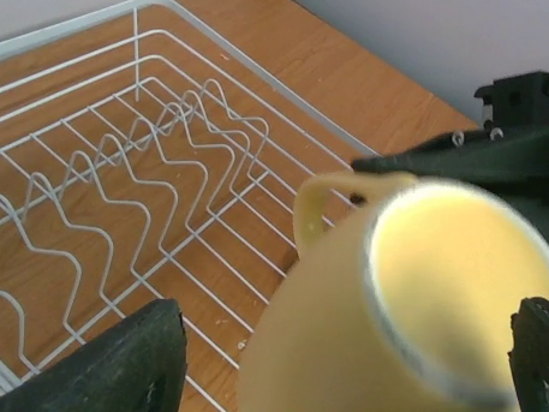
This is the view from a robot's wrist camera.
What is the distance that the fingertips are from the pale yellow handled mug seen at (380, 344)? Distance is 0.4 inches.
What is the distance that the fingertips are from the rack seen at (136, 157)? Distance is 16.9 inches.
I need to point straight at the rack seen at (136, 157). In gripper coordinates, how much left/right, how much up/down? It's 8.3 inches to the left and 5.0 inches down in the gripper's frame.
